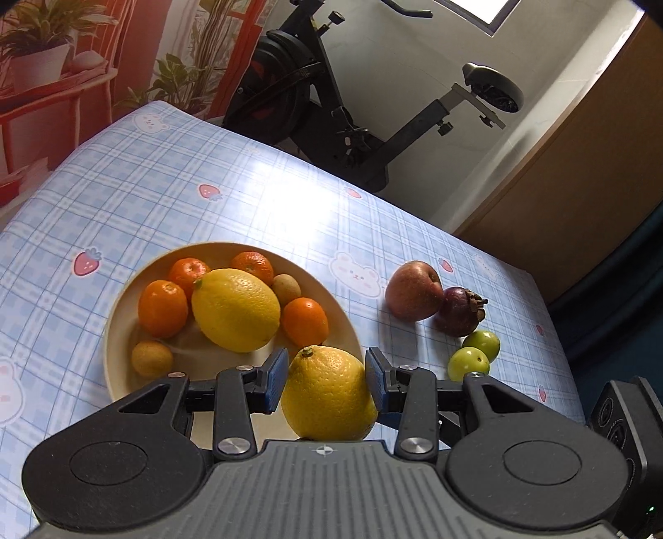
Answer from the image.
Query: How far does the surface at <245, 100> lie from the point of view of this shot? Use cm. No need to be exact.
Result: About 103 cm.
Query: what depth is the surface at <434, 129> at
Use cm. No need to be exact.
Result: About 111 cm.
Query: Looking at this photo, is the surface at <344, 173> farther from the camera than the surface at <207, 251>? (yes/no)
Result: Yes.
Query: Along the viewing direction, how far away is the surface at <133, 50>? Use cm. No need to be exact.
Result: About 48 cm.
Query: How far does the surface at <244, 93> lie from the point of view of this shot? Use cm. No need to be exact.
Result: About 101 cm.
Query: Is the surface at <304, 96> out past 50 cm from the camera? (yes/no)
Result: Yes.
